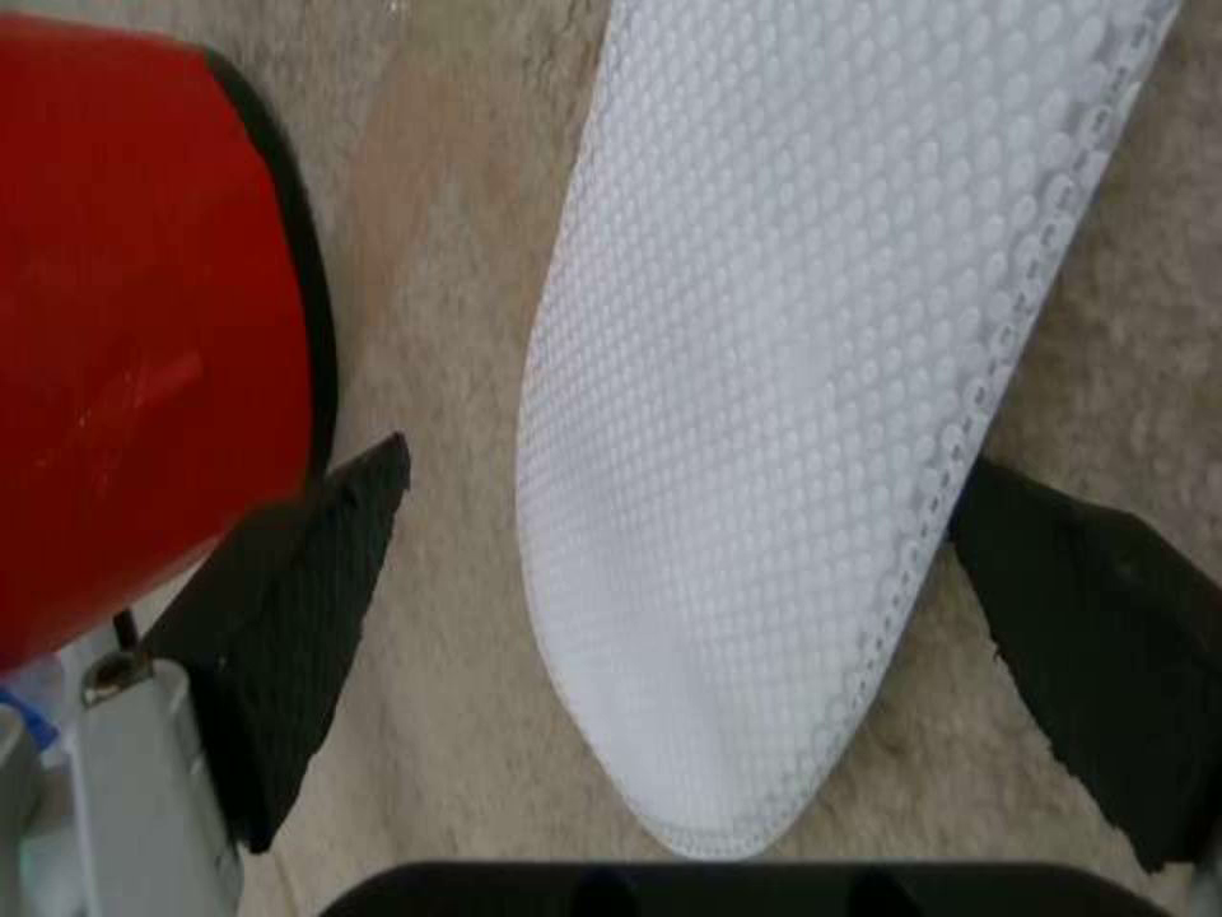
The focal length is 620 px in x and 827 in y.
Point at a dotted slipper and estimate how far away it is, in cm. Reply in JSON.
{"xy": [789, 383], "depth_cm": 12.4}
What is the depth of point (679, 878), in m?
0.05
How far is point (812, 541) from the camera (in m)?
0.13
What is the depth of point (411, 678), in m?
0.30
